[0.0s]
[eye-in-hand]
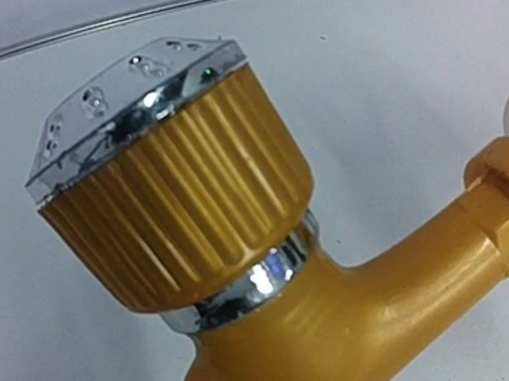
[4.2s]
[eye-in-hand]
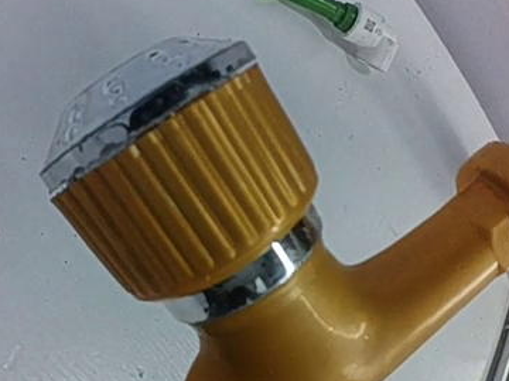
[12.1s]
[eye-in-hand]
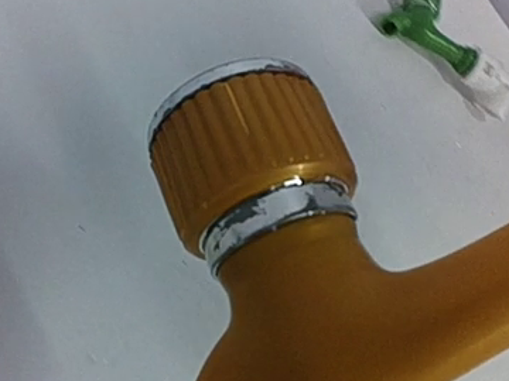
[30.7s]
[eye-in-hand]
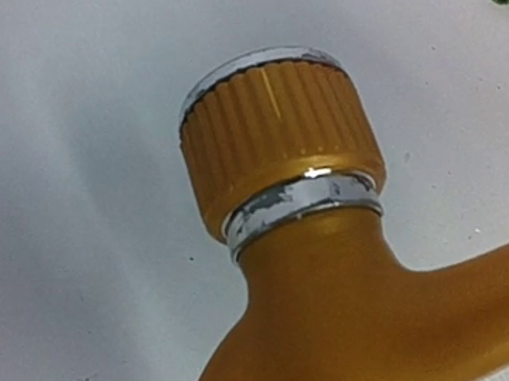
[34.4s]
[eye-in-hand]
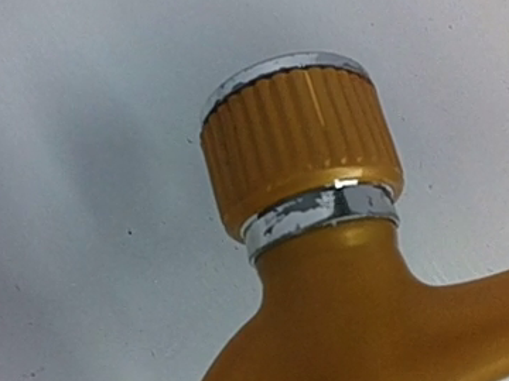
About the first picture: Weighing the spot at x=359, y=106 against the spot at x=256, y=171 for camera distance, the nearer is the spot at x=256, y=171.
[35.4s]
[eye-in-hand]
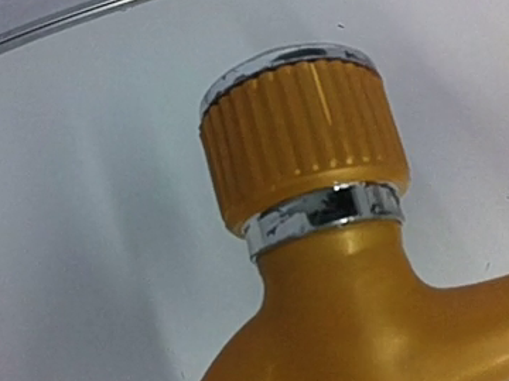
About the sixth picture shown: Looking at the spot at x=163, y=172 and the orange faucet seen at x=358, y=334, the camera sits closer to the orange faucet seen at x=358, y=334.
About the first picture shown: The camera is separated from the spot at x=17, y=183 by 31.0 centimetres.
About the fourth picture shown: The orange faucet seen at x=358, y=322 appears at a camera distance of 7.2 centimetres.
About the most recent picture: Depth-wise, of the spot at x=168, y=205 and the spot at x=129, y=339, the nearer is the spot at x=129, y=339.
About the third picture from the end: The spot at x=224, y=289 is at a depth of 24.5 centimetres.
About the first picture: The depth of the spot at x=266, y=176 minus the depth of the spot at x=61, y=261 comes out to -21.3 centimetres.
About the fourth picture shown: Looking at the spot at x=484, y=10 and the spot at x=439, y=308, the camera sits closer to the spot at x=439, y=308.
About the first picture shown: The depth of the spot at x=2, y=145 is 33.2 centimetres.
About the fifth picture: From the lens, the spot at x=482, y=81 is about 29.1 centimetres away.
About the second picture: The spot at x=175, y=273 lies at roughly 6.1 centimetres from the camera.
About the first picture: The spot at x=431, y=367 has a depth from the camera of 24.6 centimetres.
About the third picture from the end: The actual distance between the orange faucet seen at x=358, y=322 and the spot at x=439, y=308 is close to 1.3 centimetres.
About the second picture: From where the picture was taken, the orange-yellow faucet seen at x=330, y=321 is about 7.3 centimetres away.
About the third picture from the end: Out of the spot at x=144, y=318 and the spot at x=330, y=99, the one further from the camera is the spot at x=144, y=318.
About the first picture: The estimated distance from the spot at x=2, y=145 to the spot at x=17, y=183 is 4.5 centimetres.
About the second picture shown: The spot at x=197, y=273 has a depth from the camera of 6.2 centimetres.
